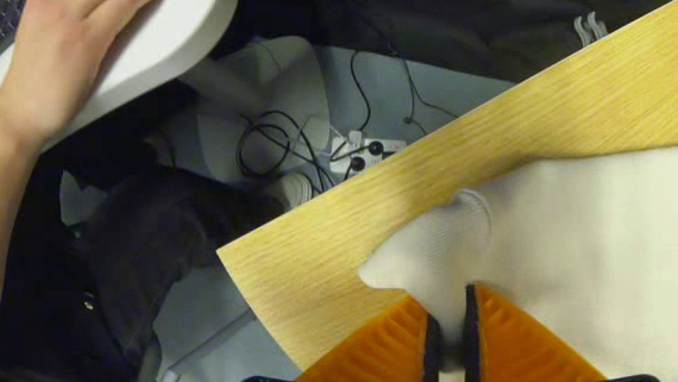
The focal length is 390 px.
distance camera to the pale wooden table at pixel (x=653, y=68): 13 cm
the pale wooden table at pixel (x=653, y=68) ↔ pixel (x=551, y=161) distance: 9 cm
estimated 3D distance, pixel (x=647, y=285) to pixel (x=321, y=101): 117 cm
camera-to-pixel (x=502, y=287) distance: 14 cm
